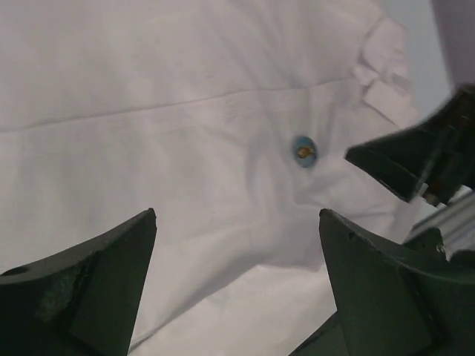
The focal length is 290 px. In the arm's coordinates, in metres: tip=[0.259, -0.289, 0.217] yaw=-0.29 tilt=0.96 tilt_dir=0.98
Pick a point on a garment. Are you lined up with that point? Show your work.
Garment: at (168, 107)
Where the gripper would land if it went straight down: (169, 197)
Error right in the image ≈ -0.002 m
Error up in the image ≈ 0.108 m
Image right, in the arm's axes = (cos(yaw), sin(yaw)) = (cos(-0.29), sin(-0.29)) = (0.958, -0.286)
Image up, in the arm's axes = (-sin(yaw), cos(yaw)) = (0.286, 0.958)
Move = error right × image right + error up × image up = -0.002 × (0.958, -0.286) + 0.108 × (0.286, 0.958) = (0.029, 0.104) m
Target = tip + move = (0.259, -0.289) + (0.029, 0.104) = (0.288, -0.185) m
Length of the move = √(0.029² + 0.104²) = 0.108 m
Lined up (within 0.02 m)? 0.108 ≥ 0.02, so no
